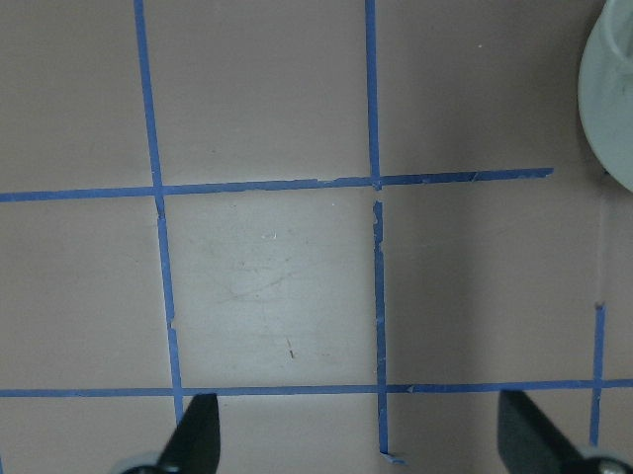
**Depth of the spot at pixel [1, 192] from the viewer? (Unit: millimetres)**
I'd say 511mm.

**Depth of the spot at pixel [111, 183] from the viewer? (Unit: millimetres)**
I'd say 503mm.

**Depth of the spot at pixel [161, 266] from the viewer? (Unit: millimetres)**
I'd say 515mm.

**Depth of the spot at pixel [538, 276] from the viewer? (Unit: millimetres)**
I'd say 494mm.

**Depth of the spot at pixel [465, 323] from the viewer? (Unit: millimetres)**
I'd say 506mm.

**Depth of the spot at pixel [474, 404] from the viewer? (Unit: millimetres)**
I'd say 521mm.

